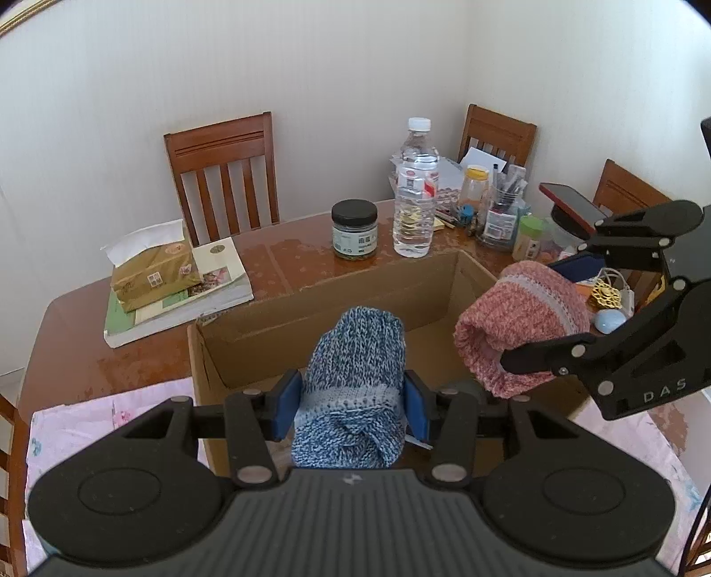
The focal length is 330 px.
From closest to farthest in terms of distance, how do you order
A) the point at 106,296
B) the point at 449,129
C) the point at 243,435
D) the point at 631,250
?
1. the point at 243,435
2. the point at 631,250
3. the point at 106,296
4. the point at 449,129

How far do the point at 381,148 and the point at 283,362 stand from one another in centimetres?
119.0

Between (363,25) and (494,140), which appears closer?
(363,25)

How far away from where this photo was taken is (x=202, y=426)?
90 millimetres

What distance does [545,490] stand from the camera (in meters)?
0.048

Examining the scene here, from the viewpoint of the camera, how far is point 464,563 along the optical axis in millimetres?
36

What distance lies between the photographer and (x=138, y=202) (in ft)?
3.291

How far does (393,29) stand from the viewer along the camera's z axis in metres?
0.975

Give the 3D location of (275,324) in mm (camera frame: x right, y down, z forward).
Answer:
(-74, 25, 316)

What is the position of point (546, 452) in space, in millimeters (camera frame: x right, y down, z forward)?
(45, 35, 60)

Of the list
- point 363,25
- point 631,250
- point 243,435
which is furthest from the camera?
point 363,25

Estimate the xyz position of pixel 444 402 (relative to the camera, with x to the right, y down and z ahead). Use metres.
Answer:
(0.030, 0.034, 0.101)

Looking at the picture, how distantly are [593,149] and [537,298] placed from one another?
3.645 feet

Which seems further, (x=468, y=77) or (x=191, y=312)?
(x=468, y=77)

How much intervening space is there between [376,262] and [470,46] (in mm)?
1324

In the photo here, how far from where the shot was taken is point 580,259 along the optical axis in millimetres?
177

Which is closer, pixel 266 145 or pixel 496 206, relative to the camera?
pixel 496 206

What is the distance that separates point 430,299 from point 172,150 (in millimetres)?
1026

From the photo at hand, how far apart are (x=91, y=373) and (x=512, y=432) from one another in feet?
1.592

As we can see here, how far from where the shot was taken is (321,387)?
130mm

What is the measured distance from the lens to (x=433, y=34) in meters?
1.029

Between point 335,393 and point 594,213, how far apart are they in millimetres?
431

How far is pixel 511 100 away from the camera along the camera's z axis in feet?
3.469
